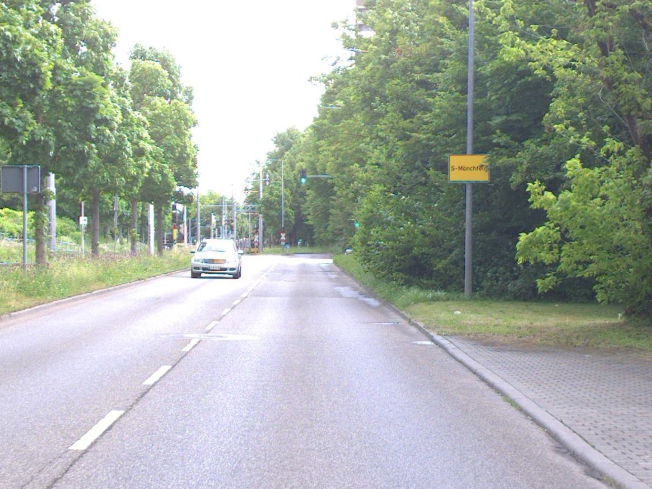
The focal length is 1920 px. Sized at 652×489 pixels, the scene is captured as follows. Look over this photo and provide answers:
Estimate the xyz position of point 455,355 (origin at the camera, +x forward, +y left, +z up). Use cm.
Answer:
(2557, -173, -148)

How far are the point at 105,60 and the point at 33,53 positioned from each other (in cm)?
1390

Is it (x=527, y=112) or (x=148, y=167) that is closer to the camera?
(x=527, y=112)

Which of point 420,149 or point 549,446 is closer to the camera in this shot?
point 549,446

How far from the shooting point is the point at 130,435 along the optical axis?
14791mm

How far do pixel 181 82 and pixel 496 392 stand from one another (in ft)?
187

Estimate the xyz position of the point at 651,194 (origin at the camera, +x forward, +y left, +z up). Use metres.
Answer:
(27.73, -4.71, 0.72)

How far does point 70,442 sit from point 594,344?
43.6 feet

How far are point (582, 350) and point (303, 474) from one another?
44.7 feet

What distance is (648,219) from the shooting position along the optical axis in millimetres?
28131

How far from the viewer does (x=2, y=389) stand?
739 inches

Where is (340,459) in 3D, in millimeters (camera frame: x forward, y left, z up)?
(13305, -104, -1478)

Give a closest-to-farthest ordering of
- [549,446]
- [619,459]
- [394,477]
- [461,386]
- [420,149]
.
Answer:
[394,477], [619,459], [549,446], [461,386], [420,149]

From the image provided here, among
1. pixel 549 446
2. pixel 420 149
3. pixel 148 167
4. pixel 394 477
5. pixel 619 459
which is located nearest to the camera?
pixel 394 477

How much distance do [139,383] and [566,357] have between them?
6595 millimetres

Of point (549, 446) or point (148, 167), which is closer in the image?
point (549, 446)

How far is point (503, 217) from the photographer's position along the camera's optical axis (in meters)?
42.2

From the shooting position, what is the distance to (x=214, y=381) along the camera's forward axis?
800 inches

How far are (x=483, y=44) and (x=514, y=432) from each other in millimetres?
28897

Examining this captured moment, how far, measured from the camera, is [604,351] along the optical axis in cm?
2519

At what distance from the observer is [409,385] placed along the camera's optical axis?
66.7ft

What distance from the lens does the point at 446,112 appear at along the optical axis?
46.6m

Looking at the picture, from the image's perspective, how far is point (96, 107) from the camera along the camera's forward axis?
4841cm
